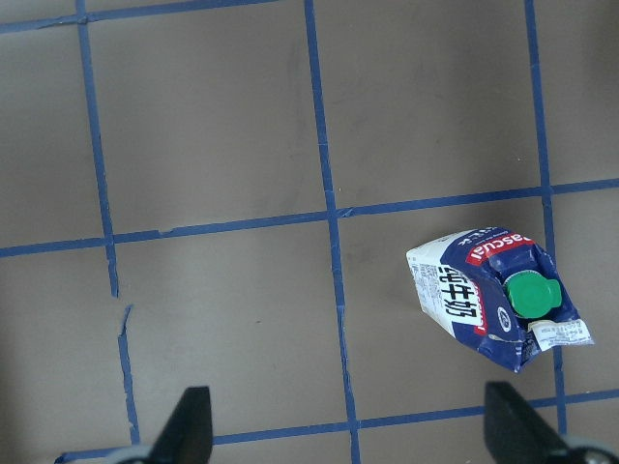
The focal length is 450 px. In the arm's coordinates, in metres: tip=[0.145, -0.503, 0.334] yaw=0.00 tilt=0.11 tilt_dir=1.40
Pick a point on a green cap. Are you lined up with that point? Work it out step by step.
Green cap: pixel (534, 294)
Going straight down, the gripper lands at: (320, 288)
Error right in the picture: about 0.140 m
Error up in the picture: about 0.015 m
Picture right, in the arm's axes = (cos(yaw), sin(yaw)) = (cos(0.00), sin(0.00)) = (1.000, 0.000)
Picture up, in the arm's axes = (-sin(yaw), cos(yaw)) = (0.000, 1.000)
Move = error right * picture right + error up * picture up = 0.140 * (1.000, 0.000) + 0.015 * (0.000, 1.000) = (0.140, 0.015) m
Goal = tip + move = (0.145, -0.503) + (0.140, 0.015) = (0.285, -0.488) m
Distance to move = sqrt(0.140^2 + 0.015^2) = 0.141 m
Lined up (within 0.02 m)? 0.141 >= 0.02, so no
